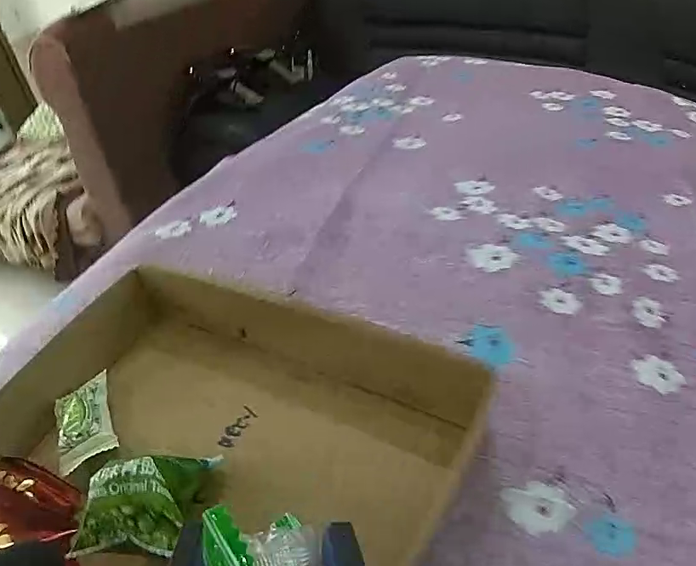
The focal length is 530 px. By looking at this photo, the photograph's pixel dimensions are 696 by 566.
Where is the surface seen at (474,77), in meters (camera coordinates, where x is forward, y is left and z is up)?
(0.552, -0.146, 0.236)

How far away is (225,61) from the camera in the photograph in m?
1.334

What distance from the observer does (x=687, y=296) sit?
252mm

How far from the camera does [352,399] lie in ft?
0.739

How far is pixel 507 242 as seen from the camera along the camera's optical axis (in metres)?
0.304

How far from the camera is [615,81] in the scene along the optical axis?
51.8cm

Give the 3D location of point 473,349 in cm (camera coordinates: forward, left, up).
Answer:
(24.4, -6.0, -3.0)

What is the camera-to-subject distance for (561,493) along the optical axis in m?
0.180

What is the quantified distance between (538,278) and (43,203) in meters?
1.639

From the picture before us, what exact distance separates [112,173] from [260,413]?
1.193 m

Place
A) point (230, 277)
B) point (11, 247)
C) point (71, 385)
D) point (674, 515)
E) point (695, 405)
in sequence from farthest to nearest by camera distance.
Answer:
point (11, 247) > point (230, 277) > point (71, 385) > point (695, 405) > point (674, 515)

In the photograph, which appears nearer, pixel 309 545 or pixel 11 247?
pixel 309 545

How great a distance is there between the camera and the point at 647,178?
35.6 centimetres

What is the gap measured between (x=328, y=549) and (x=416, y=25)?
151.1 centimetres

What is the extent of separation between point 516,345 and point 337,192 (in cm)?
18.2

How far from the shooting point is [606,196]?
0.339 meters

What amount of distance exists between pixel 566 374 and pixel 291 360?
13.0 centimetres

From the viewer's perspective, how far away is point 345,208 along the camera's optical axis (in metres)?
0.354

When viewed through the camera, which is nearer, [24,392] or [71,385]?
[24,392]

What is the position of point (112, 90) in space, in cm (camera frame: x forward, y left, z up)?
(114.1, 54.6, 50.2)

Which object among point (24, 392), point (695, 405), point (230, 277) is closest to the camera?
point (695, 405)

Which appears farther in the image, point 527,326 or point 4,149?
point 4,149

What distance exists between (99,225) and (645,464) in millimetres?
1510
